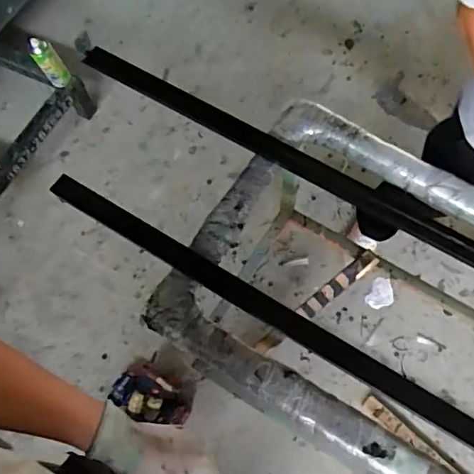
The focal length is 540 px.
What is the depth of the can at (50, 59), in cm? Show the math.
Endpoints: (30, 37), (65, 87)
Actual size ≈ 18.6 cm
Size in the image = √((65 − 30)² + (87 − 37)²) = 61 px
Depth = focal length × actual size ÷ size in the image = 540 × 18.6 ÷ 61 = 164.7 cm
